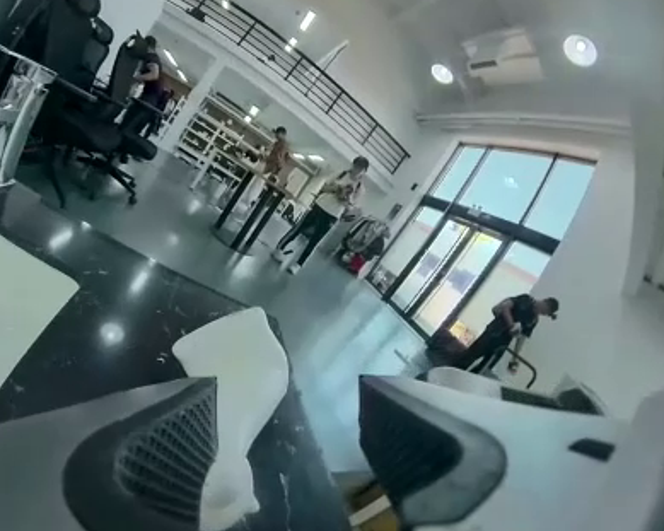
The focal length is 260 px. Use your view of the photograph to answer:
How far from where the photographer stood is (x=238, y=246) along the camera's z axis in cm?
246.1

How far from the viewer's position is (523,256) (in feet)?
14.50

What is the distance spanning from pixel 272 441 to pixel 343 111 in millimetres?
7124

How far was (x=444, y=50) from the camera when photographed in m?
4.97

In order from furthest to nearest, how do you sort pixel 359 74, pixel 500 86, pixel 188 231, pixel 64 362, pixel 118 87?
pixel 359 74, pixel 500 86, pixel 188 231, pixel 118 87, pixel 64 362

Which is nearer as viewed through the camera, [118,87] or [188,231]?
[118,87]

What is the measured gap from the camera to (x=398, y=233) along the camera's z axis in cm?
666.1

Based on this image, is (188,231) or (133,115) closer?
(133,115)

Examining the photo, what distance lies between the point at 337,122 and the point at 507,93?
4101 millimetres

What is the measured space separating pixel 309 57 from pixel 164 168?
4.82 meters

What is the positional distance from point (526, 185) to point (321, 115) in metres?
4.88

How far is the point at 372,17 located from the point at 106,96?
6945 millimetres

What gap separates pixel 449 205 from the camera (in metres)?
5.80

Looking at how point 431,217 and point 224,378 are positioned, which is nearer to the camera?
point 224,378

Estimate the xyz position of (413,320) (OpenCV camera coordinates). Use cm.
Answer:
(177.1, 117.7, 551.1)

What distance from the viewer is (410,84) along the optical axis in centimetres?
613.9

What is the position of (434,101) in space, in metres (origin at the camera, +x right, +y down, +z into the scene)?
(3.015, -4.530, 6.363)

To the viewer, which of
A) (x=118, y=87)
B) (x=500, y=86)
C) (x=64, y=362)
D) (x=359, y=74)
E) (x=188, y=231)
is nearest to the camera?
(x=64, y=362)

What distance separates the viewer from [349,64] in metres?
5.63

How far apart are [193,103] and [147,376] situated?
21.018ft

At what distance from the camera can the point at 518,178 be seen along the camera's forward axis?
4874 mm

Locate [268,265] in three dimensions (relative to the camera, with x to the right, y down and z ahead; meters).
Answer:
(-0.711, 0.004, 2.846)

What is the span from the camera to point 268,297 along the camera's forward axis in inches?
83.33
